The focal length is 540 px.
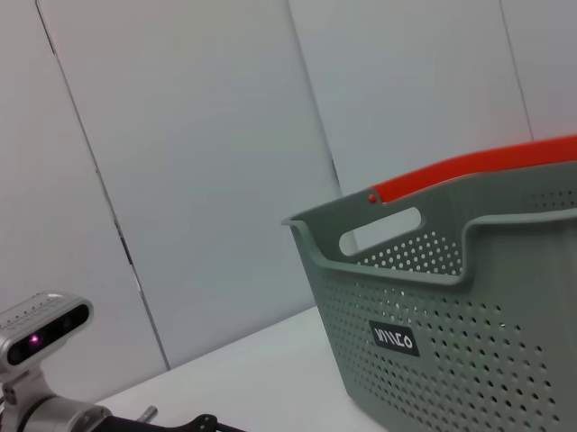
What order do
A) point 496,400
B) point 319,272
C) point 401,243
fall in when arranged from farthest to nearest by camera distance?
point 401,243 > point 319,272 > point 496,400

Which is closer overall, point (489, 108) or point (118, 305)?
point (489, 108)

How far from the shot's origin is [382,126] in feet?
2.620

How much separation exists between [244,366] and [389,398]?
0.339 m

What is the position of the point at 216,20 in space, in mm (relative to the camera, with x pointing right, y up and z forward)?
(-123, 316, 874)

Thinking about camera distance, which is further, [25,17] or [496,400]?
[25,17]

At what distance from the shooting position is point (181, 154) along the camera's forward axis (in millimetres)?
859

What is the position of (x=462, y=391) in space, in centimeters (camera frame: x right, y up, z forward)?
(10.8, -11.1, 35.4)

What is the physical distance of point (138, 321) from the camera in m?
0.836

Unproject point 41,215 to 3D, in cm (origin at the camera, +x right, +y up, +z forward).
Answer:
(-36.2, 0.5, 79.1)

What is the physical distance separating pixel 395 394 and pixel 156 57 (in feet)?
2.075

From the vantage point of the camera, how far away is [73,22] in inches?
31.46

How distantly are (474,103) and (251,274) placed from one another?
44.5 cm

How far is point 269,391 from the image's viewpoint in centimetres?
64.9

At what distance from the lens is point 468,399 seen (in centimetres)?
35.1

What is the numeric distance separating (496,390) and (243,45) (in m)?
0.712

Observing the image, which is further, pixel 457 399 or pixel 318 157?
pixel 318 157

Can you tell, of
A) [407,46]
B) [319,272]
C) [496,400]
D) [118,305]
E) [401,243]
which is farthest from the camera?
[118,305]

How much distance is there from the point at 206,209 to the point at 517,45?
1.666ft

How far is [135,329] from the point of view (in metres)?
0.834

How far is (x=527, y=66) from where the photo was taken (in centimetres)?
56.4

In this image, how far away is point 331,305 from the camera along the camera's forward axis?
19.68 inches

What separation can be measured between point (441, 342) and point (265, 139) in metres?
0.608
